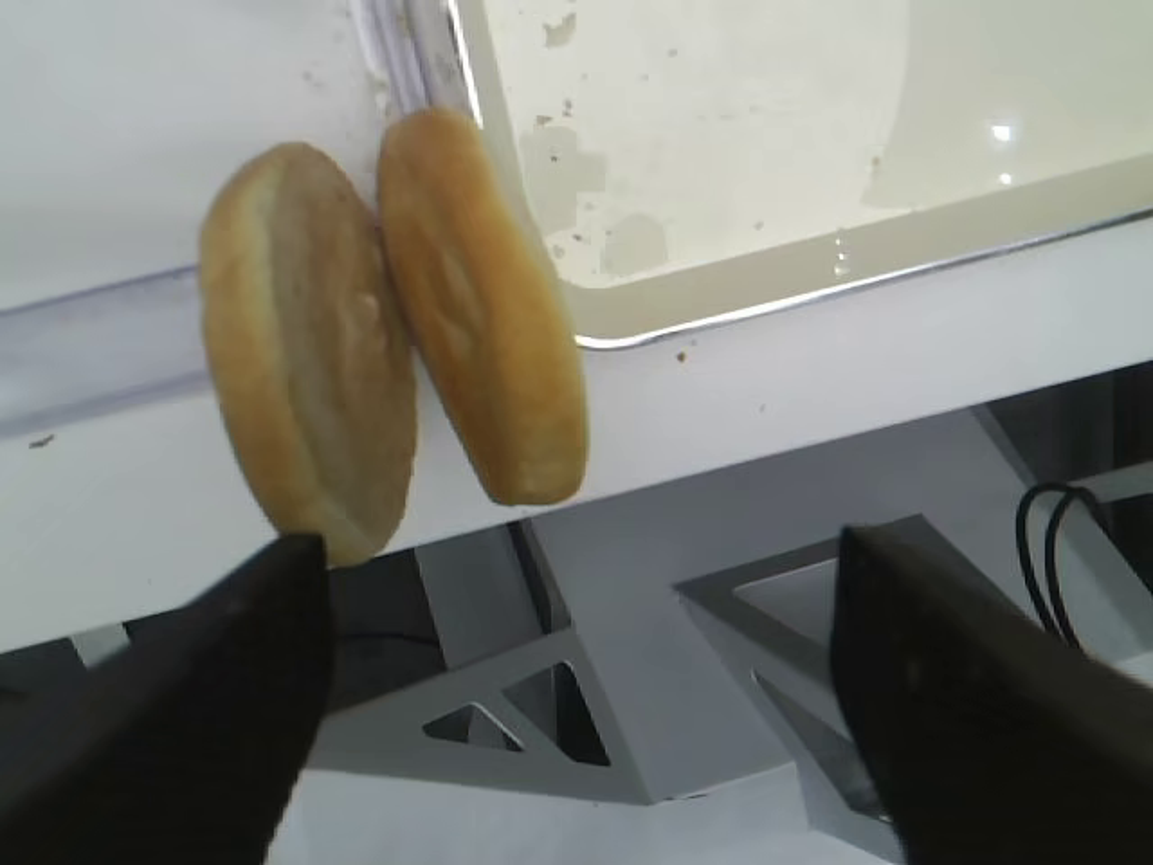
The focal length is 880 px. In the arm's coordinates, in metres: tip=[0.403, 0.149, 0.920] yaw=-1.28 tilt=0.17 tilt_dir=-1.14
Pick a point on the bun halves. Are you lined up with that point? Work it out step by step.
Bun halves: at (388, 332)
Going straight down, the gripper lands at: (534, 443)
Offset right in the image ~ -0.028 m
Offset up in the image ~ 0.007 m
Image right, in the arm's axes = (cos(yaw), sin(yaw)) = (cos(-1.28), sin(-1.28)) = (0.287, -0.958)
Image up, in the arm's axes = (-sin(yaw), cos(yaw)) = (0.958, 0.287)
Move = offset right * image right + offset up * image up = -0.028 * (0.287, -0.958) + 0.007 * (0.958, 0.287) = (-0.001, 0.029) m
New position = tip + move = (0.403, 0.149) + (-0.001, 0.029) = (0.402, 0.178) m
Distance to move = sqrt((-0.001)**2 + 0.029**2) = 0.029 m
Lined up (within 0.02 m)? 0.029 >= 0.02, so no
